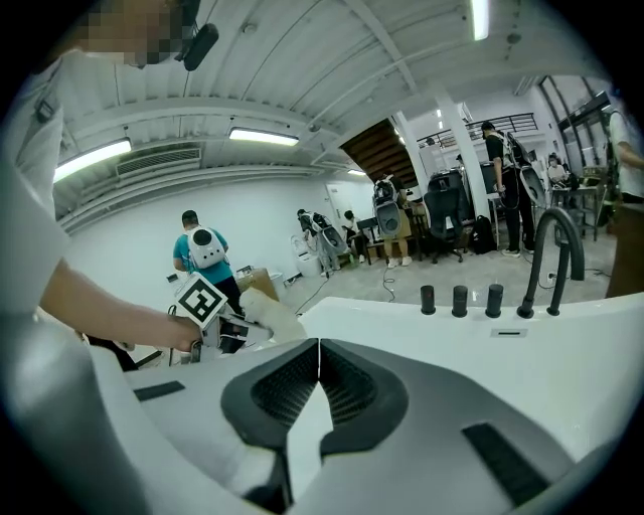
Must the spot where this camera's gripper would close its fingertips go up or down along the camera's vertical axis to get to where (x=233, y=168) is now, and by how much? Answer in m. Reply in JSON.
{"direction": "up", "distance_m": 1.757}

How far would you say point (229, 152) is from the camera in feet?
6.94

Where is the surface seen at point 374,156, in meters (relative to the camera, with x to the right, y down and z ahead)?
(1.326, -2.646, 3.125)

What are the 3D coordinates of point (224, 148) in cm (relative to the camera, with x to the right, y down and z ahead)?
(-160.9, -197.4, 194.7)

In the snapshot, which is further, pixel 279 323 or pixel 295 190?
pixel 295 190

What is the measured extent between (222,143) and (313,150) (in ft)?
6.02

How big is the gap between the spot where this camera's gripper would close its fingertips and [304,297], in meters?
2.31

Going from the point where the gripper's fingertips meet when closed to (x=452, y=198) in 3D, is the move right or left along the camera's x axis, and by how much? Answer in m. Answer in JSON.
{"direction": "right", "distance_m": 1.664}

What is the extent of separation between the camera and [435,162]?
2715 millimetres

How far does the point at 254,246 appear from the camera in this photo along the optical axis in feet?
9.40

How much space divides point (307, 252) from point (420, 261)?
234.2 cm

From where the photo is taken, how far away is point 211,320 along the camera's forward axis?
207 millimetres

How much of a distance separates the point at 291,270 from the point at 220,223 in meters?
1.74

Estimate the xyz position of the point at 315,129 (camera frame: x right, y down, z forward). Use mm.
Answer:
(-74, -2103, 1893)

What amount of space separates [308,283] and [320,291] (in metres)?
0.60

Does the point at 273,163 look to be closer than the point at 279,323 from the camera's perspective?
No

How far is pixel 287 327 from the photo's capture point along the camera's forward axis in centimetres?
29.5

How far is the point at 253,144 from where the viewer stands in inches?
85.70

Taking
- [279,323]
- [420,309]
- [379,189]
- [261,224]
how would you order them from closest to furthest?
[279,323] → [420,309] → [379,189] → [261,224]

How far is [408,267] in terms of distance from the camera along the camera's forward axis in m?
2.11

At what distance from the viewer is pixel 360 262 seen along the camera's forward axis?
3119mm

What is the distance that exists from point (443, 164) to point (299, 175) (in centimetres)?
357.9

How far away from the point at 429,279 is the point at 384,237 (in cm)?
87.7

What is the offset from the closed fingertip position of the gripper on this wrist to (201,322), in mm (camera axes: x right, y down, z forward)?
(-180, 38, 90)

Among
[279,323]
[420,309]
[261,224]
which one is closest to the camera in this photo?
[279,323]

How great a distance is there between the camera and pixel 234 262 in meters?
2.60
